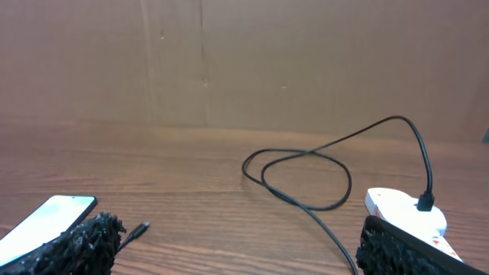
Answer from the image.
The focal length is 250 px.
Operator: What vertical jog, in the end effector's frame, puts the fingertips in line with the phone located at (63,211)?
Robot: 175 millimetres down
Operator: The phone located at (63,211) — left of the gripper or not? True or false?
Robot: true
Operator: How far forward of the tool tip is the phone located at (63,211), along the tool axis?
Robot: 205 millimetres
